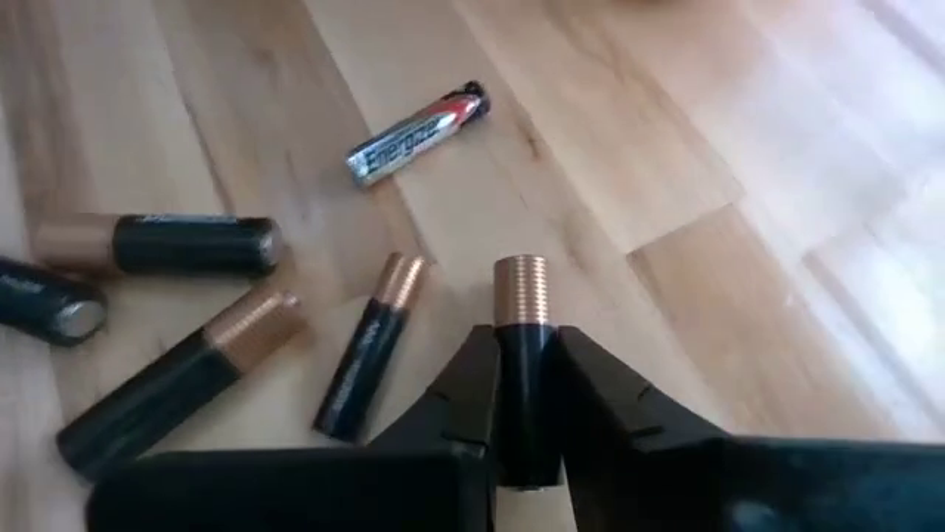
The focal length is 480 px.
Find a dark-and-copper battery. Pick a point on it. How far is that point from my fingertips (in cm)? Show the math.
Where the fingertips would meet: pixel (528, 348), depth ≈ 10.9 cm
Dark-and-copper battery: pixel (96, 244), depth ≈ 10.4 cm
Forward = object depth - fingertip depth = 10.4 - 10.9 = -0.5 cm
Right of the fingertips ≈ -9.5 cm
Down from the fingertips ≈ -2.4 cm
Straight-line distance = sqrt(forward^2 + right^2 + down^2) = sqrt((-0.5)^2 + (-9.5)^2 + (-2.4)^2) = 9.8 cm
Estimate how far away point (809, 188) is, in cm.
13.1
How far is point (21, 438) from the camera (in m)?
0.096
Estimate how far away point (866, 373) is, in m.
0.111
